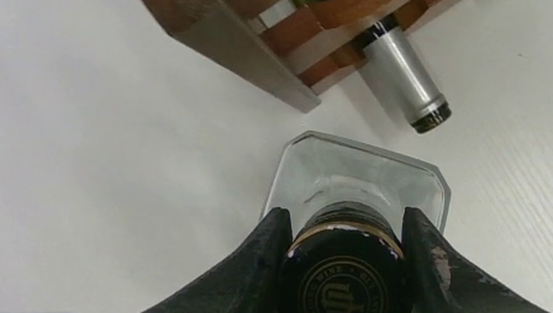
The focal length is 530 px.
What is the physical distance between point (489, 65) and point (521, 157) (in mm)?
69

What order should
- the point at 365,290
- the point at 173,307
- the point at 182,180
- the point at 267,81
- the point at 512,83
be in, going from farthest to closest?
the point at 182,180 > the point at 512,83 > the point at 267,81 > the point at 365,290 > the point at 173,307

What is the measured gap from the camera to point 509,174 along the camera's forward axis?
361 mm

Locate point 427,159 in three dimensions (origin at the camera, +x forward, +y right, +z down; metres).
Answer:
(0.371, 0.108, 0.002)

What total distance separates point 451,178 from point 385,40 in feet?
0.367

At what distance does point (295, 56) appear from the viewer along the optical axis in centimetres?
24.3

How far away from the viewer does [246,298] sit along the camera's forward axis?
86 millimetres

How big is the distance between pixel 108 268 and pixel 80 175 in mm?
71

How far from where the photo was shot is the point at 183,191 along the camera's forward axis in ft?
1.320

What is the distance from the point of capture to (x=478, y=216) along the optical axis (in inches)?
14.39

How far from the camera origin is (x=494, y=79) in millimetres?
361

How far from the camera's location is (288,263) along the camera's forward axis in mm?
107

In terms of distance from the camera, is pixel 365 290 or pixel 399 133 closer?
pixel 365 290

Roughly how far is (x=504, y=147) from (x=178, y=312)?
1.091 feet

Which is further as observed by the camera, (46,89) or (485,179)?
(46,89)

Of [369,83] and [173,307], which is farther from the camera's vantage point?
[369,83]

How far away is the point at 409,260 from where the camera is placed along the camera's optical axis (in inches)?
4.30

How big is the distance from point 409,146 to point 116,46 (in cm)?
22.5

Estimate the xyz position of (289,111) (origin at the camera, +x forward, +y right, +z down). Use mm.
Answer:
(388, 11, -32)

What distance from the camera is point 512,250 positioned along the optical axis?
0.362m

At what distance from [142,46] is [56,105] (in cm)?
7.8

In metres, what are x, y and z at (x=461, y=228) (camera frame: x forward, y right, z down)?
(0.368, 0.132, 0.052)

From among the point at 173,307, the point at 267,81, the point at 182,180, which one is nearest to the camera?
the point at 173,307
